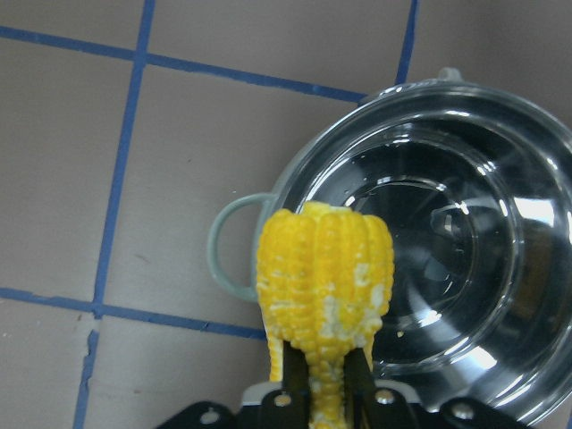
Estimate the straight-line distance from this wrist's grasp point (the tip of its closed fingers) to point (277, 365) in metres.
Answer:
0.021

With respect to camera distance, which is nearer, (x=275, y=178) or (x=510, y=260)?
(x=510, y=260)

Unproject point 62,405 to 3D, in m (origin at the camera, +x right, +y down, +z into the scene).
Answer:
(-0.219, 0.183, 0.400)

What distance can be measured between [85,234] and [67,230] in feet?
0.056

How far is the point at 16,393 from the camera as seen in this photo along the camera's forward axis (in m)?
0.398

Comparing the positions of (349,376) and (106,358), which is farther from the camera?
(106,358)

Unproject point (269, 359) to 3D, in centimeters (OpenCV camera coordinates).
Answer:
(-1.8, 14.0, 40.3)

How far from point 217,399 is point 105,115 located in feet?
0.955

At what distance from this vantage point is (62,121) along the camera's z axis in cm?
38.6

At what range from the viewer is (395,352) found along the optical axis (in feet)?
1.200

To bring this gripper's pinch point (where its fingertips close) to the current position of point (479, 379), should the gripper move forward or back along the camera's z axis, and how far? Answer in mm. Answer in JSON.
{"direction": "forward", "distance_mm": 156}

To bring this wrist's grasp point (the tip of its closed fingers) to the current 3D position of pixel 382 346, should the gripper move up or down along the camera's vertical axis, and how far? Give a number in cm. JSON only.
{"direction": "down", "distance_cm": 5.9}

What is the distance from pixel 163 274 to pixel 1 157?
0.186 m

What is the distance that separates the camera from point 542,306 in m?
0.311

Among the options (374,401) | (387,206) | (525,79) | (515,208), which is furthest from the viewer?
(525,79)

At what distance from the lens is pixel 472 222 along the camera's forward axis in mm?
359

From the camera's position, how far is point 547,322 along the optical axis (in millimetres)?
302

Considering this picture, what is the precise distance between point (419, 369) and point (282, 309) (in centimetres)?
25.9

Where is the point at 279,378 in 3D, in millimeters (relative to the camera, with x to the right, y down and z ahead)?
(-3, 58, 147)

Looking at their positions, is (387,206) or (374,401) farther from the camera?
(387,206)

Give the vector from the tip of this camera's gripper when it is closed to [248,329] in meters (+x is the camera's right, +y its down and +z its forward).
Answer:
(-0.051, 0.052, 0.241)

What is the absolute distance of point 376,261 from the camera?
0.469 ft

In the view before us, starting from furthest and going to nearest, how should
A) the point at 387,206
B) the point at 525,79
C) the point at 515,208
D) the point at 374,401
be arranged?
the point at 525,79 > the point at 387,206 > the point at 515,208 > the point at 374,401

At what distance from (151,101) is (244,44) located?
10.2cm

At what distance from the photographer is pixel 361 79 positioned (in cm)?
39.2

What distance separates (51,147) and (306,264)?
1.135 ft

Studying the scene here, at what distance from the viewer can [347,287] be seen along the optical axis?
13.9 centimetres
